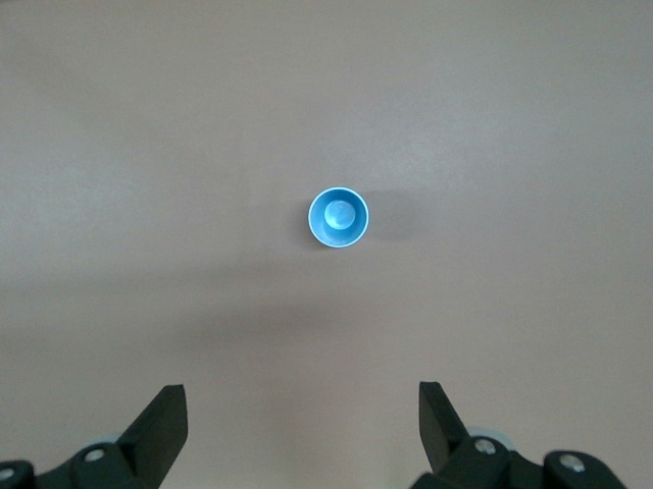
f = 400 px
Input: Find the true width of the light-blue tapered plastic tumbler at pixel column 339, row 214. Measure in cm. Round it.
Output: The light-blue tapered plastic tumbler at pixel column 339, row 214: about 9 cm.
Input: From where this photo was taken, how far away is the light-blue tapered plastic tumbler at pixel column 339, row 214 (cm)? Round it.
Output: Around 62 cm.
